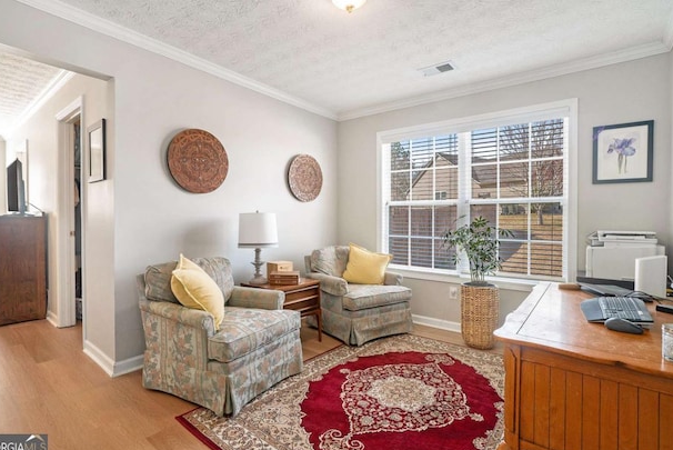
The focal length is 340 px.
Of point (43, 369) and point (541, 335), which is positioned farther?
point (43, 369)

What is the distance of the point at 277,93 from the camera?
3764mm

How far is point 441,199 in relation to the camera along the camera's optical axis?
12.9ft

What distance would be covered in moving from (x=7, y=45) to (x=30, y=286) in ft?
9.83

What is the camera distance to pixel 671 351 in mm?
1128

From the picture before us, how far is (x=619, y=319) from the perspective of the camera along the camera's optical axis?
1423mm

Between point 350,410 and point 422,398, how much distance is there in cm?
51

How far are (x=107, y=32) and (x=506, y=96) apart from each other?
11.6 ft

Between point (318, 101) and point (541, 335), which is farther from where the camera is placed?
point (318, 101)

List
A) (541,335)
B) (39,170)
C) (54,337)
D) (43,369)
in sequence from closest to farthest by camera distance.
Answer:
(541,335), (43,369), (54,337), (39,170)

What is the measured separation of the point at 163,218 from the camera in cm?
283

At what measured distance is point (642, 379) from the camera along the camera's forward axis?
1.13 meters

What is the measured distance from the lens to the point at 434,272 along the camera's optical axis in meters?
3.94

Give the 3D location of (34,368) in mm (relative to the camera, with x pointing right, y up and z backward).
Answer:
(-2398, -1138, -2720)

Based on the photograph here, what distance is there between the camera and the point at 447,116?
3.82 m

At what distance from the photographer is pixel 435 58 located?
2998 mm

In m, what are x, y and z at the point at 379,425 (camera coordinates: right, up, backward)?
(0.25, -1.17, -2.04)

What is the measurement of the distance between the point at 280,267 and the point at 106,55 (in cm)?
214

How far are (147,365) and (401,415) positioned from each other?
5.78 feet

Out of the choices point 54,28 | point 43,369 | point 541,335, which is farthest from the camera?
point 43,369

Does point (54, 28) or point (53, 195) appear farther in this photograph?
point (53, 195)

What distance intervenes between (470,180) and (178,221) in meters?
2.97

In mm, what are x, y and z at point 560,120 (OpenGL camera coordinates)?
(2104, 983, -3251)
